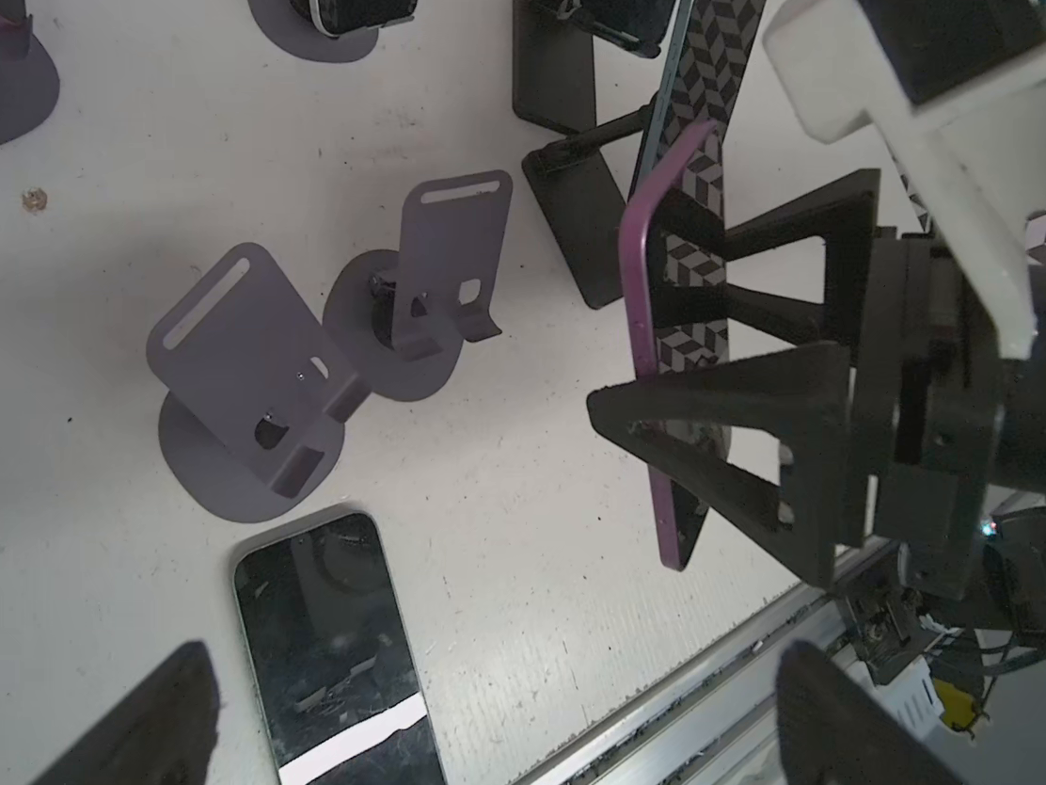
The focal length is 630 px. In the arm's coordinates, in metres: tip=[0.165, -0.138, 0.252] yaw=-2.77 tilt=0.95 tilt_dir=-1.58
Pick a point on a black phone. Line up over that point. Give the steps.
Black phone: pixel (350, 728)
Spot straight below the gripper: (239, 605)
Error right in the image ≈ 0.056 m
Error up in the image ≈ -0.051 m
Image right, in the arm's axes = (cos(yaw), sin(yaw)) = (cos(-2.77), sin(-2.77)) = (-0.932, -0.363)
Image up, in the arm's axes = (-sin(yaw), cos(yaw)) = (0.363, -0.932)
Move = error right * image right + error up * image up = 0.056 * (-0.932, -0.363) + (-0.051) * (0.363, -0.932) = (-0.071, 0.027) m
New position = tip + move = (0.165, -0.138) + (-0.071, 0.027) = (0.094, -0.111) m
Length of the move = sqrt((-0.071)^2 + 0.027^2) = 0.076 m
Lined up already (within 0.02 m)? 0.076 >= 0.02, so no
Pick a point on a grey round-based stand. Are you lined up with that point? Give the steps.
Grey round-based stand: pixel (280, 23)
Spot straight below the gripper: (239, 605)
Error right in the image ≈ -0.015 m (measured in the arm's xy plane; from this camera angle, the point appears right of the landing spot)
Error up in the image ≈ 0.312 m
Image right, in the arm's axes = (cos(yaw), sin(yaw)) = (cos(-2.77), sin(-2.77)) = (-0.932, -0.363)
Image up, in the arm's axes = (-sin(yaw), cos(yaw)) = (0.363, -0.932)
Move = error right * image right + error up * image up = -0.015 * (-0.932, -0.363) + 0.312 * (0.363, -0.932) = (0.127, -0.285) m
New position = tip + move = (0.165, -0.138) + (0.127, -0.285) = (0.292, -0.423) m
Length of the move = sqrt(0.127^2 + (-0.285)^2) = 0.312 m
Lined up (within 0.02 m)? 0.312 >= 0.02, so no
